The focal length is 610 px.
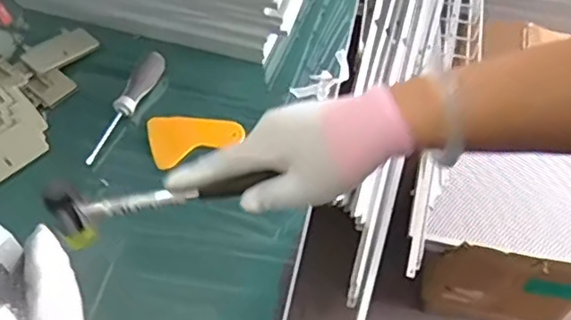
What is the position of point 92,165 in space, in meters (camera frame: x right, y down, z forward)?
(-0.206, 0.006, 0.652)

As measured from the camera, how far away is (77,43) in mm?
746

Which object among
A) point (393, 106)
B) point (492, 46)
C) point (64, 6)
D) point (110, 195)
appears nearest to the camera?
point (393, 106)

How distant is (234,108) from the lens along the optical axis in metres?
0.820

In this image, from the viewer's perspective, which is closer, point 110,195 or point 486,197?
point 110,195

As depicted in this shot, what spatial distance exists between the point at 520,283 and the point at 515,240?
0.528ft

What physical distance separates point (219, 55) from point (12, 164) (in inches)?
10.73

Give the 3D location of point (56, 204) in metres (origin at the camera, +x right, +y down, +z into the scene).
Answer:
(-0.168, 0.033, 0.448)

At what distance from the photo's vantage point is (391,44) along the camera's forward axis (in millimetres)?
999

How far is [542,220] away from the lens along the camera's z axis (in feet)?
2.770

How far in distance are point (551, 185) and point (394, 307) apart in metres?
0.600

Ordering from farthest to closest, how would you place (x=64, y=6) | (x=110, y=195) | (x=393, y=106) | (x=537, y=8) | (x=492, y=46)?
(x=537, y=8)
(x=492, y=46)
(x=64, y=6)
(x=110, y=195)
(x=393, y=106)

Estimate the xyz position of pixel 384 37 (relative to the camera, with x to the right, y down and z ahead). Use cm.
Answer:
(16.3, -20.1, 100.6)

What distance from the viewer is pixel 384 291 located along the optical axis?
4.352 ft

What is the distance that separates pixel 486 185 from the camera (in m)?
0.841

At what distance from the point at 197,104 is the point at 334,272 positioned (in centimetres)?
61.8

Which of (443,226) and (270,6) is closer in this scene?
(270,6)

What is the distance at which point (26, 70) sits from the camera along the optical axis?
2.337ft

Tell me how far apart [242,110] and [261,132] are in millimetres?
382

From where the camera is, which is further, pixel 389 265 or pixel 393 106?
pixel 389 265

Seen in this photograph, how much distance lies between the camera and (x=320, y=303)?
4.258ft

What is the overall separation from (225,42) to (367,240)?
0.316 meters

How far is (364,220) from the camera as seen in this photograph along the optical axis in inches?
31.67
